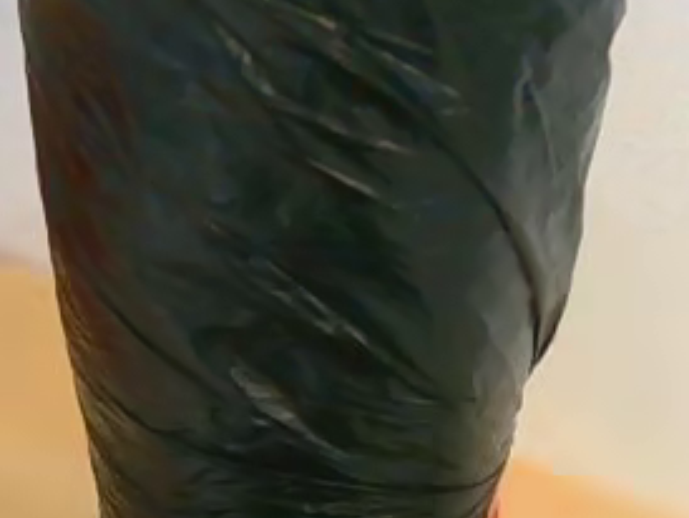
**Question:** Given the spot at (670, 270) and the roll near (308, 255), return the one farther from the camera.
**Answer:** The spot at (670, 270)

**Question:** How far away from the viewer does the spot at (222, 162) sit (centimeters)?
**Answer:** ~8.0 centimeters

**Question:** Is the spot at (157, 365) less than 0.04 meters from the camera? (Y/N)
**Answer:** N

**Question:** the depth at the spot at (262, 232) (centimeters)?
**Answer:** ~8.3 centimeters

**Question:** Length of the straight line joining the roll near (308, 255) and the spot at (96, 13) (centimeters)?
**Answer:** ~2.6 centimeters

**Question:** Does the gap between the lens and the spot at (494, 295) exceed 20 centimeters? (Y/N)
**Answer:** N

